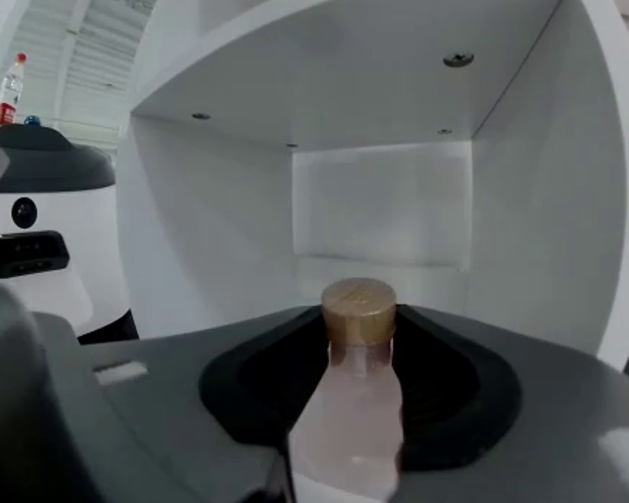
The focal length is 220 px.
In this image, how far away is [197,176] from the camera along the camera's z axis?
205 millimetres

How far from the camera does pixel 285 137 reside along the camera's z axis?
229 millimetres

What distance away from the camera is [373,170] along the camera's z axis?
25.9 cm

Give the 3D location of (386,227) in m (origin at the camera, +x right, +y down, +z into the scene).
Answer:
(0.092, -0.029, 0.267)

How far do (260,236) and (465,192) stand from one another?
0.26 meters

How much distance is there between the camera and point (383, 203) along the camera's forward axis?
0.858ft

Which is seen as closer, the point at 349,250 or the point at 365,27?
the point at 365,27

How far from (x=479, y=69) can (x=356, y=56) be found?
0.08 m

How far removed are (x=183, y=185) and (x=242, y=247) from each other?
3.95 inches

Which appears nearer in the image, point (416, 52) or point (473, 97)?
point (416, 52)

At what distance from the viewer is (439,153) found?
0.21 metres

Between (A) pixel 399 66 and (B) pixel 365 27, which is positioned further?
(A) pixel 399 66

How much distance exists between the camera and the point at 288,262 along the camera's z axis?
0.34m

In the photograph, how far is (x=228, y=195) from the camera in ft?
0.79

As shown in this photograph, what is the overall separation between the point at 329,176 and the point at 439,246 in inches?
6.99

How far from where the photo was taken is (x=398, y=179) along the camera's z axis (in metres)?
0.24

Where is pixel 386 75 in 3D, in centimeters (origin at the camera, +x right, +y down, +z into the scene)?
(4.0, -10.9, 10.0)

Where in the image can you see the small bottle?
[352,393]
